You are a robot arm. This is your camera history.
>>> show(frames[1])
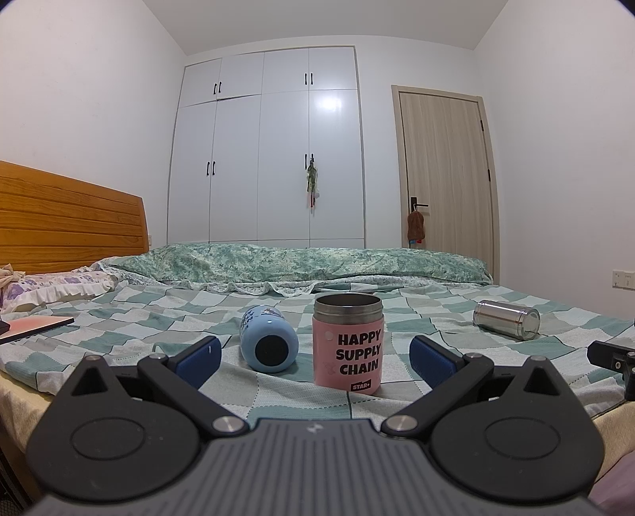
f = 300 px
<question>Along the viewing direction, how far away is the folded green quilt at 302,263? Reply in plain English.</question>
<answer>Maybe 123.0cm.</answer>
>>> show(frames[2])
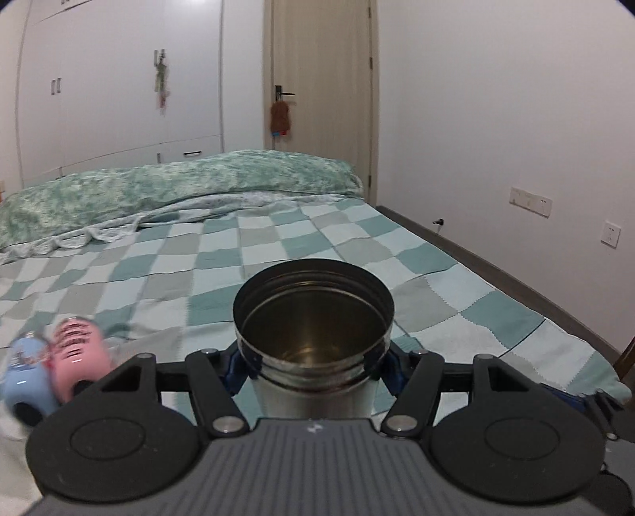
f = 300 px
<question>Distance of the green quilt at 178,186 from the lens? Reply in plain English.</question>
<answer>86.8cm or so.</answer>
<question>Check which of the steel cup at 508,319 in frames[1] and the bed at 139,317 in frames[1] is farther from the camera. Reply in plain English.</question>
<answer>The bed sits farther back.</answer>
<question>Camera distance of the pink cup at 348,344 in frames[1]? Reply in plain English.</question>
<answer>Roughly 30.0cm from the viewpoint.</answer>
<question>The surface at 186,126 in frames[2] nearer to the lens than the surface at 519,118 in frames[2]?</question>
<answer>Nope.</answer>
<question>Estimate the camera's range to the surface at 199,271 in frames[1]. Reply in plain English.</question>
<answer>It's about 122.7cm away.</answer>
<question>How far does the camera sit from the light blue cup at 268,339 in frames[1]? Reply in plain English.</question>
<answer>Roughly 38.7cm from the viewpoint.</answer>
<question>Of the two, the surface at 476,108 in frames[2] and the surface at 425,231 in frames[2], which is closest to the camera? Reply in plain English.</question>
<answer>It looks like the surface at 476,108 in frames[2] is nearer.</answer>
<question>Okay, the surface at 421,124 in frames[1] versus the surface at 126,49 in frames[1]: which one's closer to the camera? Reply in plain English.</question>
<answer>Looks like the surface at 126,49 in frames[1].</answer>
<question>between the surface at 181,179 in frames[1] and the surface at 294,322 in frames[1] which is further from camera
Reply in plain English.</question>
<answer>Farther: the surface at 181,179 in frames[1]</answer>
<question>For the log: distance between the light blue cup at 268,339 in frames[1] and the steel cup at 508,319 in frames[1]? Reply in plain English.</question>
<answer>Roughly 44.2cm.</answer>
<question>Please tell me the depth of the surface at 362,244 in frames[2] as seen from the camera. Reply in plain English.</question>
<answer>Depth: 63.3cm.</answer>
